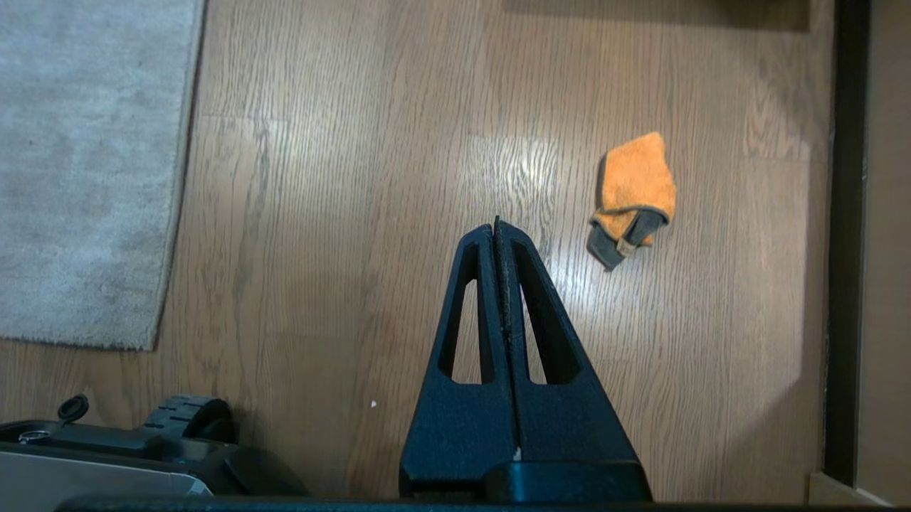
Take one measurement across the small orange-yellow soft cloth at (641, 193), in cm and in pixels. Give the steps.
True span ≈ 9.8 cm
Edges: (597, 205), (674, 185)
Span in the image = sqrt((674 - 597)^2 + (205 - 185)^2) = 80 px
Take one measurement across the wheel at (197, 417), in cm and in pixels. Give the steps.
True span ≈ 9.7 cm
Edges: (152, 412), (232, 421)
Span in the image = sqrt((232 - 152)^2 + (421 - 412)^2) = 81 px
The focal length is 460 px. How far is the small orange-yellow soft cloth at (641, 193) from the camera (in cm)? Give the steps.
Depth = focal length * true span / span in the image = 460 * 9.8 / 80 = 56.4 cm
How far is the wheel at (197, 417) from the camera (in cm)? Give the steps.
Depth = focal length * true span / span in the image = 460 * 9.7 / 81 = 55.1 cm
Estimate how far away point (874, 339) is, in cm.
54.6
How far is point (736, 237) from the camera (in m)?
0.619
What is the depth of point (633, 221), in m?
0.574
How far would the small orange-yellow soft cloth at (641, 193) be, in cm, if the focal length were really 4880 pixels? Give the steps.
Depth = focal length * true span / span in the image = 4880 * 9.8 / 80 = 597.8 cm
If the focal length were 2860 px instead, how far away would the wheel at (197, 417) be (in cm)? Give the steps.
Depth = focal length * true span / span in the image = 2860 * 9.7 / 81 = 342.5 cm
